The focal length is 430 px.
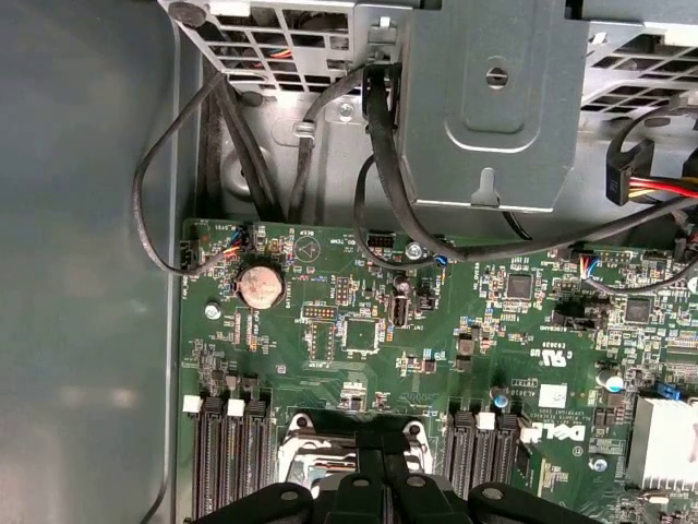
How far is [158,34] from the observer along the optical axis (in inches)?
6.89

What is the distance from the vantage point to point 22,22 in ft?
0.35

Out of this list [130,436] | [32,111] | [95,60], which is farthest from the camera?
[130,436]

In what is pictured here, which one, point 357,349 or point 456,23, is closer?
point 456,23

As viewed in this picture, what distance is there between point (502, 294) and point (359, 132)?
0.10m

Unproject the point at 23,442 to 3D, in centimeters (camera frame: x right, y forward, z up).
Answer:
(-8.8, 11.5, -4.7)

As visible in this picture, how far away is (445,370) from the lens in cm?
21.0

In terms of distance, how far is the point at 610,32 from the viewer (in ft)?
0.40

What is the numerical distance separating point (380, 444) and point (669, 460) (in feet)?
0.52

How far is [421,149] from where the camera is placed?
0.12 meters

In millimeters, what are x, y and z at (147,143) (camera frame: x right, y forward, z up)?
(-81, 173, 50)

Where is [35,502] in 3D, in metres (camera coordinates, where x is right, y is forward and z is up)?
(-0.089, 0.122, -0.067)

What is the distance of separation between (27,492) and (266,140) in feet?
0.55

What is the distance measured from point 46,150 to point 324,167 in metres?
0.12

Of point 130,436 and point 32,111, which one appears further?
point 130,436

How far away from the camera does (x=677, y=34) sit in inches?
4.78

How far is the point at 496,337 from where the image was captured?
0.21 meters

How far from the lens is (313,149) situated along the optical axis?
21.7 centimetres

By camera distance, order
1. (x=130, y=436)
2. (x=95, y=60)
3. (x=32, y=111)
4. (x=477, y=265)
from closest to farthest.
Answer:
(x=32, y=111) → (x=95, y=60) → (x=130, y=436) → (x=477, y=265)

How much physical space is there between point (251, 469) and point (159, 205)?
135mm

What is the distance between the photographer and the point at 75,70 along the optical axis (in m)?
0.13

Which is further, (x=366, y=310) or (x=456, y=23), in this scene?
(x=366, y=310)

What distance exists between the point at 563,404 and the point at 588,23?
0.17 m
